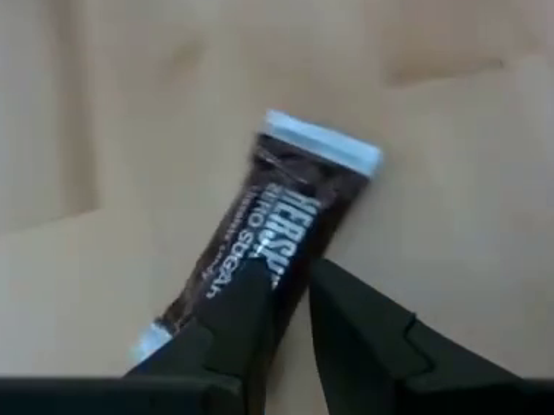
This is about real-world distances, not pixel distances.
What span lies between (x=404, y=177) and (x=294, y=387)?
60 millimetres

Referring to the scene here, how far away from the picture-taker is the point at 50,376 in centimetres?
12.0

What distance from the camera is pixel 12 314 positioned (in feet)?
0.404

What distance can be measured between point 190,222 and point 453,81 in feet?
0.272

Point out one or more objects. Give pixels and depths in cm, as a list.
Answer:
- dark brown-and-silver candy bar (272, 227): 11.7 cm

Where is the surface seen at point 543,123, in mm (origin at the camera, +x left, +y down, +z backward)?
(-70, -22, -128)

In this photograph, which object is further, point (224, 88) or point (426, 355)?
point (224, 88)

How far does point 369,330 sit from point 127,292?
7.3cm

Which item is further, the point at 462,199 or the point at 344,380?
the point at 462,199

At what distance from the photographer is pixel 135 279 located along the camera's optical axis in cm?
12.4

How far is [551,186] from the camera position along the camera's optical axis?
12.3cm

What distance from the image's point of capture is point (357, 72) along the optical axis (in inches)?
5.42

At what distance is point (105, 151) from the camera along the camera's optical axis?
0.447 ft

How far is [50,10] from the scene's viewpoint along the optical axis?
0.155m

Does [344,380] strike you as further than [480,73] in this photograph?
No

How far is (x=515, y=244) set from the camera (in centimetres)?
11.9

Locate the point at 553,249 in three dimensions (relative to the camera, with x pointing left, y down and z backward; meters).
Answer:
(-0.066, 0.010, -0.118)

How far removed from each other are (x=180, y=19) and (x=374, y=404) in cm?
12.8
